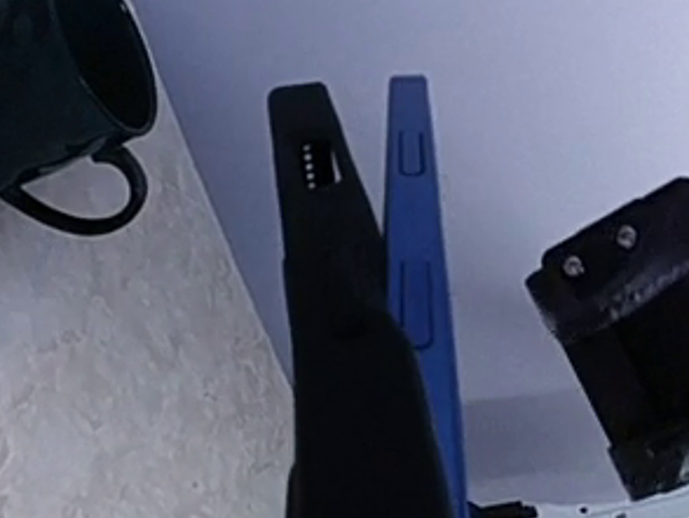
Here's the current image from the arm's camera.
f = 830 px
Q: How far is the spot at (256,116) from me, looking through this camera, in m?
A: Approximately 0.723 m.
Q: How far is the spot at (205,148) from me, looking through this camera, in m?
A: Approximately 0.735 m.
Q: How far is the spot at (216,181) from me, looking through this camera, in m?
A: Approximately 0.739 m.
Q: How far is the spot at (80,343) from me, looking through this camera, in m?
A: Approximately 0.401 m.
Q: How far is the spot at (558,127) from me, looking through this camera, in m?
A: Approximately 0.692 m.
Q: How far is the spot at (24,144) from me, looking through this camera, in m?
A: Approximately 0.326 m.
